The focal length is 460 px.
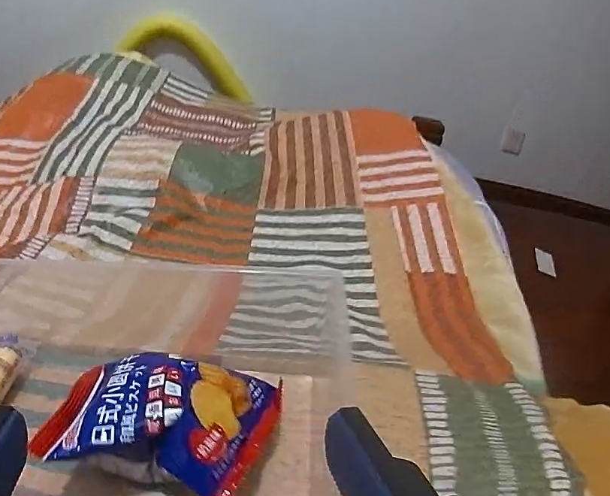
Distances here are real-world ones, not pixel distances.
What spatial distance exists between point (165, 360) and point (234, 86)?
138.6 centimetres

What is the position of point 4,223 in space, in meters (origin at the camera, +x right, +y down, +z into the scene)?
(-0.340, -0.036, 0.453)

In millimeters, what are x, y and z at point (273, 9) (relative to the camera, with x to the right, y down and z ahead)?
(-55, -746, 1326)

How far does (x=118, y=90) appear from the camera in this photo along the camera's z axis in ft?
2.22

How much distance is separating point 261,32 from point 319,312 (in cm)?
134.9

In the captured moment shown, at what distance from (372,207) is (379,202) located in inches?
0.57

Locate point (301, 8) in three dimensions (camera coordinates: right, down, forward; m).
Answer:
(0.034, -0.747, 1.330)

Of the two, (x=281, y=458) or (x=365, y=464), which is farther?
(x=281, y=458)

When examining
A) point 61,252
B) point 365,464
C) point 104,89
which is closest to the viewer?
point 365,464

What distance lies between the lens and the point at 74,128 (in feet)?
1.94

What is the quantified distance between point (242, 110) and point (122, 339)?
59.6 centimetres

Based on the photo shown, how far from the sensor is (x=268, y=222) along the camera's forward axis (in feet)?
1.69

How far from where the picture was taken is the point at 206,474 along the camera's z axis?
167 millimetres

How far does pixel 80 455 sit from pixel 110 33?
1.49m

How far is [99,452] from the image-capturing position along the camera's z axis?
0.533 feet

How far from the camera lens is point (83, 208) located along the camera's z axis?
1.536ft

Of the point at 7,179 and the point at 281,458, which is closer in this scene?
the point at 281,458

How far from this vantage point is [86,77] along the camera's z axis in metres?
0.68

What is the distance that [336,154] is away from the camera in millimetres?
610

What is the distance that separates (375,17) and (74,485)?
1.49 metres

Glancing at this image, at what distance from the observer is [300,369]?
257 mm

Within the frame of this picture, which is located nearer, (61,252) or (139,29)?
(61,252)

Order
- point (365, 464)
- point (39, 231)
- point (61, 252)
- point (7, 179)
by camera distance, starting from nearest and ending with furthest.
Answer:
point (365, 464), point (61, 252), point (39, 231), point (7, 179)
